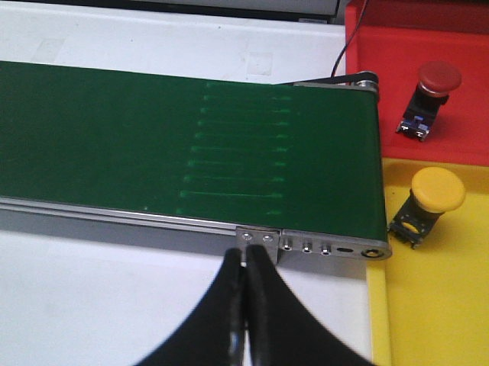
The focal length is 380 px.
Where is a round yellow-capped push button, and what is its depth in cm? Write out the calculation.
Location: (438, 191)
Endpoints: (412, 190), (464, 190)
Size in pixels = 464 - 412 = 52 px
Actual size ≈ 3.8 cm
Depth = focal length · actual size / size in pixels = 380 · 3.8 / 52 = 27.8 cm
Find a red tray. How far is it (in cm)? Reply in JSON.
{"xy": [403, 34], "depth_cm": 49.6}
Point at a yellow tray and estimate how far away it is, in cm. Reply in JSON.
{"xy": [429, 291], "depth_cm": 31.9}
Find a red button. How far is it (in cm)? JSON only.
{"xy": [440, 76], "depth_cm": 34.6}
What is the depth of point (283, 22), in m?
0.521
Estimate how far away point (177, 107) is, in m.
0.345
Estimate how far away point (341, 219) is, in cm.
28.1
